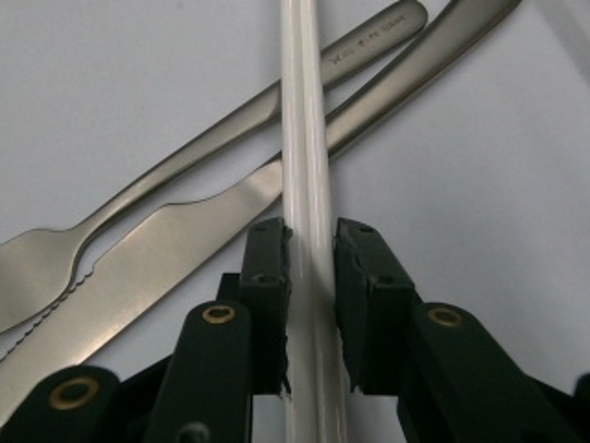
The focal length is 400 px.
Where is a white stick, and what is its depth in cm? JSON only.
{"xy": [306, 139], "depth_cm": 10.4}
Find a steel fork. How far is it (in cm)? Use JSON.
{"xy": [148, 181], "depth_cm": 11.6}
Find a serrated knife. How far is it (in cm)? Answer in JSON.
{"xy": [183, 229], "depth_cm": 11.3}
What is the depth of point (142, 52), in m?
0.129
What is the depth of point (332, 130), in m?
0.114
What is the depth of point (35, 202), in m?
0.117
